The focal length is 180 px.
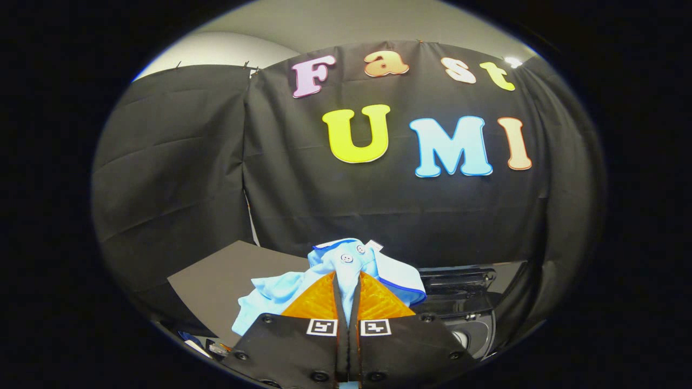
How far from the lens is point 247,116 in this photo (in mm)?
756

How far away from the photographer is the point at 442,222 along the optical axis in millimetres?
729

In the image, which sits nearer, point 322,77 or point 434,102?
point 434,102

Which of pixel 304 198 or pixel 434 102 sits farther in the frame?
pixel 304 198

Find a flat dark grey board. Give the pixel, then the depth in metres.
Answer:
(216, 286), 0.238 metres

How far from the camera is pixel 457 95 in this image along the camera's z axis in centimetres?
56.4

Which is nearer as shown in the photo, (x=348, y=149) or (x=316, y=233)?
(x=348, y=149)

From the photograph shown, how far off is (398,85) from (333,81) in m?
0.335

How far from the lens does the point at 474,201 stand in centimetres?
65.2

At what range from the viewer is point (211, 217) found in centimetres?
65.3

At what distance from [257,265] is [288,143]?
69.2cm

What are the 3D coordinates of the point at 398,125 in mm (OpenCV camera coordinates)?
(212, -393, 700)

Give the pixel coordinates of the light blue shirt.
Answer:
(346, 265)

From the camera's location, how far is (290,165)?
83.8 cm

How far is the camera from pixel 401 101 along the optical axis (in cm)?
66.5

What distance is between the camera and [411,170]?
73.0 centimetres

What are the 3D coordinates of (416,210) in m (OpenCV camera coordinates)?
(0.295, 0.044, 0.761)

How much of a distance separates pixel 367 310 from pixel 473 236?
84.8 centimetres

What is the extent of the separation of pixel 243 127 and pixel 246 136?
0.080 m

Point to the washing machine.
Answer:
[465,302]
